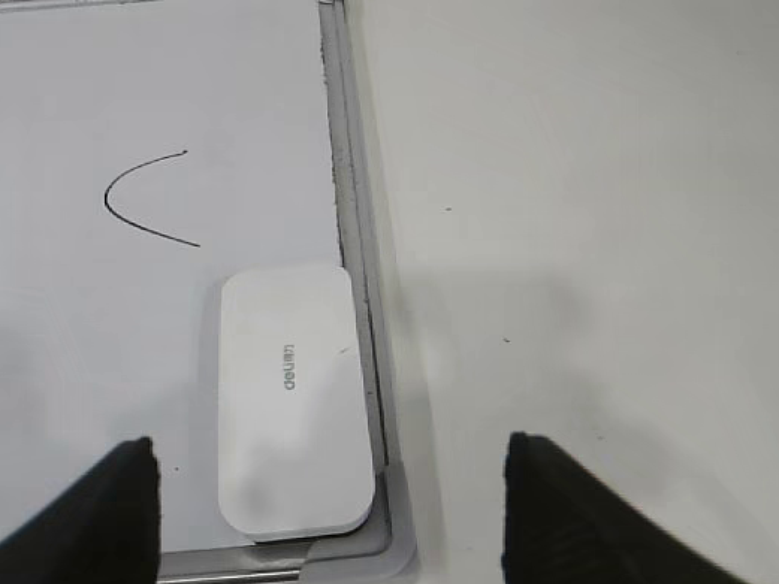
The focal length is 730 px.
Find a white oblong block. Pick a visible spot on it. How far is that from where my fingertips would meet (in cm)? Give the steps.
Where the fingertips would meet: at (328, 485), depth: about 12.1 cm
White oblong block: at (292, 401), depth: about 31.5 cm
Ahead = object depth - fingertip depth = 31.5 - 12.1 = 19.4 cm
Right of the fingertips: about -1.7 cm
Down from the fingertips: about 0.5 cm
Total distance = sqrt(ahead^2 + right^2 + down^2) = sqrt(19.4^2 + (-1.7)^2 + 0.5^2) = 19.5 cm
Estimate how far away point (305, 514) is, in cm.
29.0
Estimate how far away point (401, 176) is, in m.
0.44
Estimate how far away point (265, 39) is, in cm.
51.4
